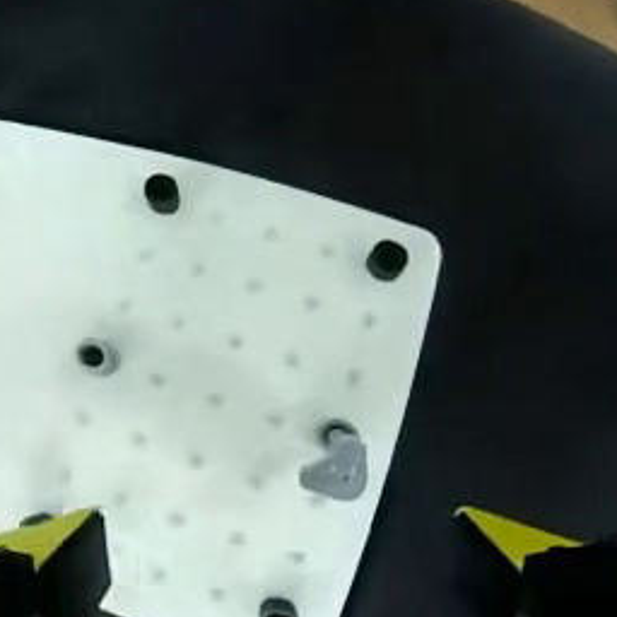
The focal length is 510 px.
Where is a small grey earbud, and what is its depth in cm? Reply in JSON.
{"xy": [333, 471], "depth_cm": 12.7}
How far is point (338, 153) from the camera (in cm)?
19.2
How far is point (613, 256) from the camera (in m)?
0.19
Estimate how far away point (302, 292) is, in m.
0.17
